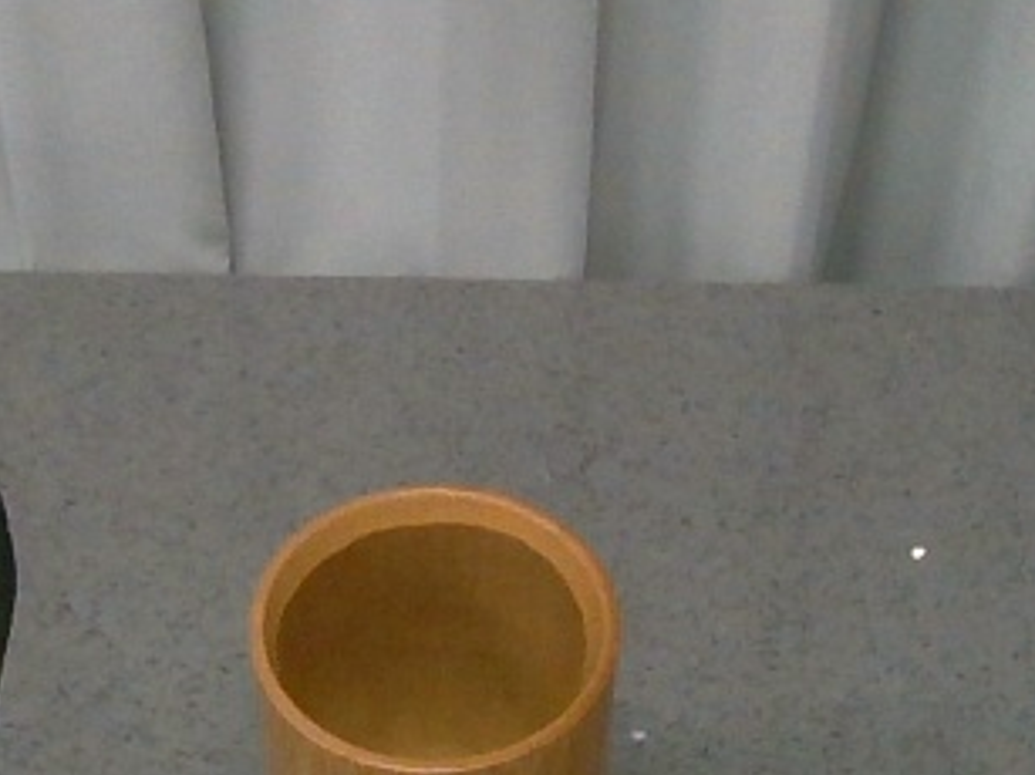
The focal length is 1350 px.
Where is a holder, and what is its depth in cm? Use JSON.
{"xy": [433, 766], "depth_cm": 25.8}
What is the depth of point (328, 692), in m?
0.326
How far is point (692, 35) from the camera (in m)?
0.604
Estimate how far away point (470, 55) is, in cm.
58.1
